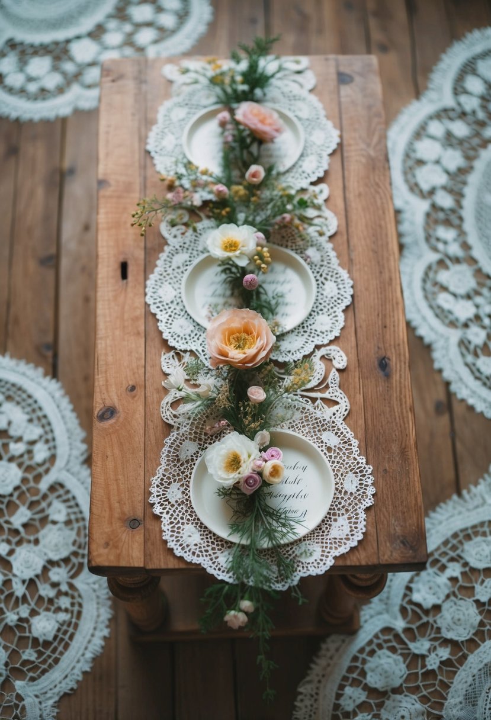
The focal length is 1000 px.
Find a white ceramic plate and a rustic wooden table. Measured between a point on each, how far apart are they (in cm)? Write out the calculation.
White ceramic plate: pixel (289, 492), depth ≈ 134.2 cm
Rustic wooden table: pixel (144, 345), depth ≈ 141.1 cm
Gap across the image ≈ 28.1 cm
Depth gap = 141.1 − 134.2 = 6.9 cm
Distance = √(gap across the image² + depth gap²) = √(28.1² + 6.9²) = 28.9 cm
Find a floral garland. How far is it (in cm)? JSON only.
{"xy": [243, 330], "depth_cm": 134.5}
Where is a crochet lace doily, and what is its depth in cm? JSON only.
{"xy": [299, 423], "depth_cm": 136.8}
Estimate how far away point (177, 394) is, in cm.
137.6
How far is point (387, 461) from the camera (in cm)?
135.7
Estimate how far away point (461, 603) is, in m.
1.59
